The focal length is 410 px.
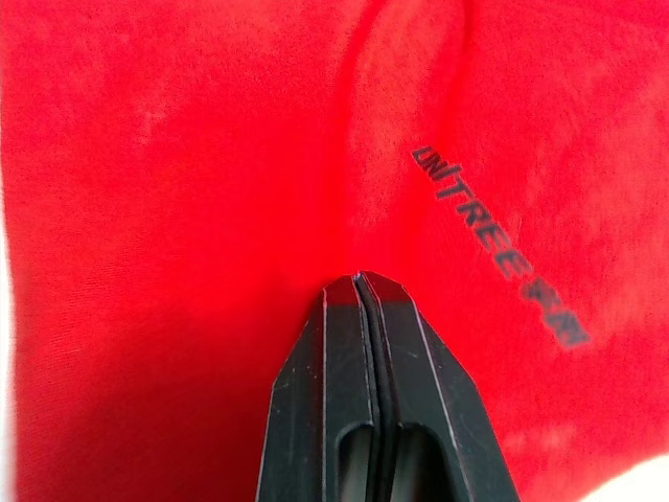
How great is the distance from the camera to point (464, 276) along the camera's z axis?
0.097 m

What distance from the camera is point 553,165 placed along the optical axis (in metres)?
0.105

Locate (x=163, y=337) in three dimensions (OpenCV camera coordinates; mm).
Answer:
(-38, 20, 91)

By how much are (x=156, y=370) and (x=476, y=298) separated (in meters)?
0.074

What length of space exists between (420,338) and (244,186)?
0.196 feet

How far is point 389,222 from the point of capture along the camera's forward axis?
0.337 feet

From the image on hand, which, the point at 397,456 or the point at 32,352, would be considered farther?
the point at 32,352

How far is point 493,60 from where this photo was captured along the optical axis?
0.376 feet

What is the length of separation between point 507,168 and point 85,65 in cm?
11.6

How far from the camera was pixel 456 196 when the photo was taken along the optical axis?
104 mm

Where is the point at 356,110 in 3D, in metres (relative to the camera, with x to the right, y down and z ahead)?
(0.006, -0.036, 0.109)

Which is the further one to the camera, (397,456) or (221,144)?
(221,144)

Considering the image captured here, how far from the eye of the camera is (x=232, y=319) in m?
0.094

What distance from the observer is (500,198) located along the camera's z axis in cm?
10.2

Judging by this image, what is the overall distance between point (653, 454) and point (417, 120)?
9.5 centimetres

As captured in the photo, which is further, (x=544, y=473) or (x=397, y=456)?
(x=544, y=473)

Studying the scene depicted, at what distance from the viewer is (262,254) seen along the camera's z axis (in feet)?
0.326

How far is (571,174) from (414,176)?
4.0 centimetres

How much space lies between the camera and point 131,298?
93mm

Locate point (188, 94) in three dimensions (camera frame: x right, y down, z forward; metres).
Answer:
(-0.039, -0.041, 0.109)

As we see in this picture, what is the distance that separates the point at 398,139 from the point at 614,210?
0.187 ft
